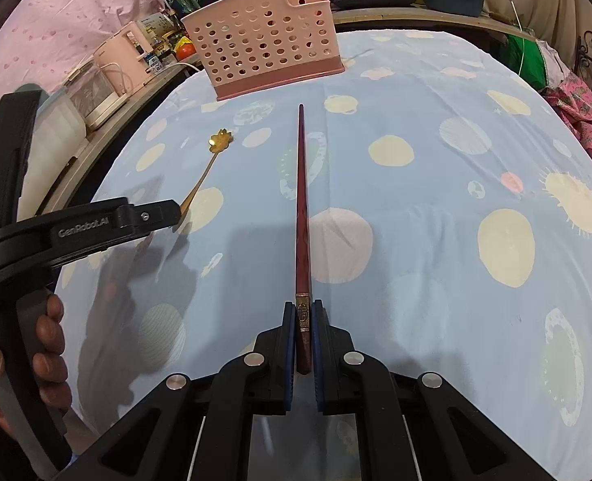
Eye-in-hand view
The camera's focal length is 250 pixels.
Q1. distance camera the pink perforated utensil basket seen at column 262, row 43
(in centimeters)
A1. The camera is 24.3 centimeters from the pink perforated utensil basket seen at column 262, row 43.

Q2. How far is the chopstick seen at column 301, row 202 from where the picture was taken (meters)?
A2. Somewhere near 0.161 meters.

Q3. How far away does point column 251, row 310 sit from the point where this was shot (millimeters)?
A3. It's about 135 millimeters away.

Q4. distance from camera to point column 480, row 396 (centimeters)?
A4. 7.6 centimeters or so.

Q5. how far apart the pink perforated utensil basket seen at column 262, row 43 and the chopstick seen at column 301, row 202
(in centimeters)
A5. Around 24.2 centimeters.

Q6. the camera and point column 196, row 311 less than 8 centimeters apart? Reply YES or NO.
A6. NO

